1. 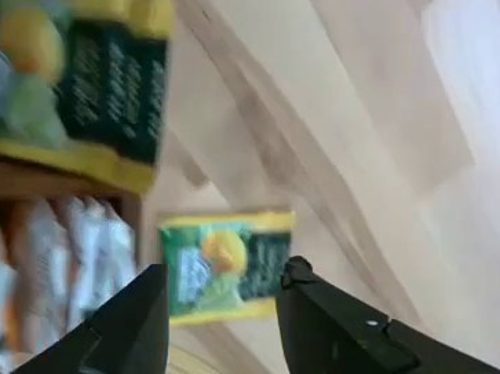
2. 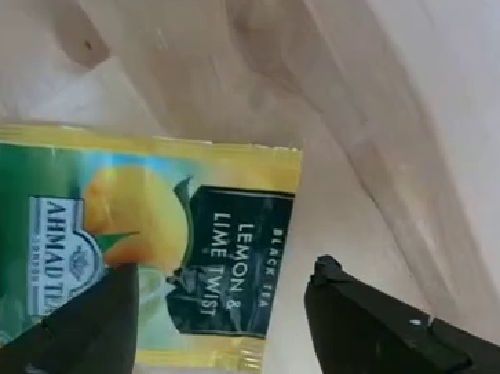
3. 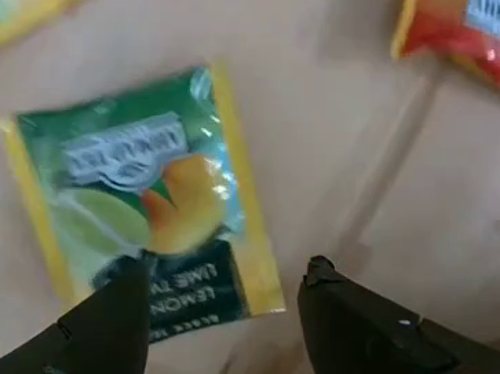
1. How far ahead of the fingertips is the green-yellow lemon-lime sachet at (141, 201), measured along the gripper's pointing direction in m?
around 0.024 metres
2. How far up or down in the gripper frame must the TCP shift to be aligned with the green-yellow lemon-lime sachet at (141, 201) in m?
0.014 metres up
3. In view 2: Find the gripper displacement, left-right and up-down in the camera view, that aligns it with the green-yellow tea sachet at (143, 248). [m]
0.022 metres left / 0.007 metres up
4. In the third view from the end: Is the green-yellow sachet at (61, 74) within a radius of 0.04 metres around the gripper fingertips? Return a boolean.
false
